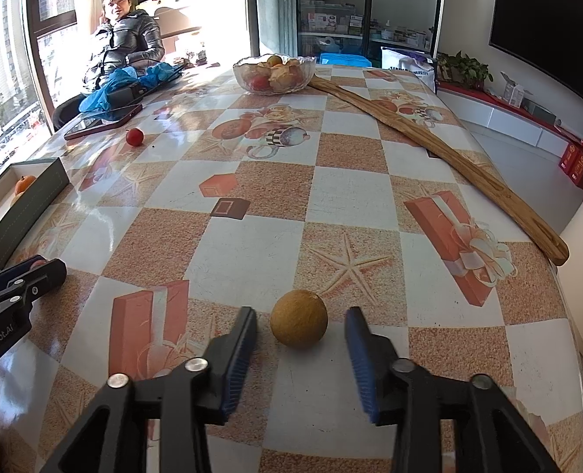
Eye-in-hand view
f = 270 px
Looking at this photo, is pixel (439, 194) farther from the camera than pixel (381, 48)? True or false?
false

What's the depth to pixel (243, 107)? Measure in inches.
12.6

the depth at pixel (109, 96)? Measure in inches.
14.7

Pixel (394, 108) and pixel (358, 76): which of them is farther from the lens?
pixel (358, 76)

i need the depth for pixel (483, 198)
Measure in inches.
7.3

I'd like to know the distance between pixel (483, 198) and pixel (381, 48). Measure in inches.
68.9

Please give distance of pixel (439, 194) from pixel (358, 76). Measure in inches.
14.3

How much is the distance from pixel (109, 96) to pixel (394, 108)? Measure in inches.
19.5

